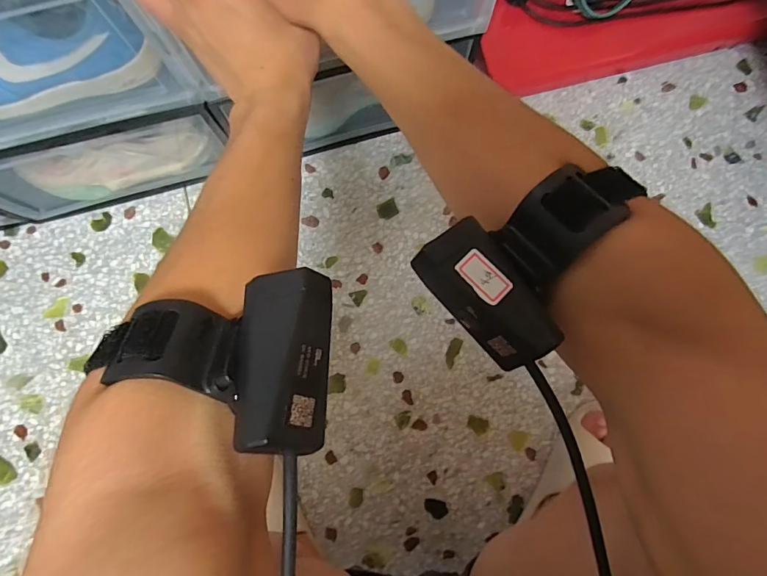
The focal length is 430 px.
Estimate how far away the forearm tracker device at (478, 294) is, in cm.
19.2
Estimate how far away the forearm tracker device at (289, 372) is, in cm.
17.1
